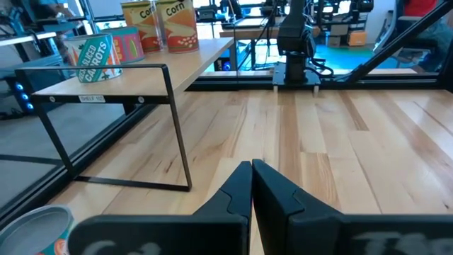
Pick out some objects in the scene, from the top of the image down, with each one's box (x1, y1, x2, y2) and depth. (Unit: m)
1. pink and teal can: [101, 26, 144, 64], 0.411 m
2. orange box: [348, 31, 367, 46], 3.074 m
3. pink and teal can: [64, 33, 122, 83], 0.324 m
4. wooden shelf: [35, 38, 234, 96], 0.359 m
5. pink and teal can: [0, 205, 74, 255], 0.234 m

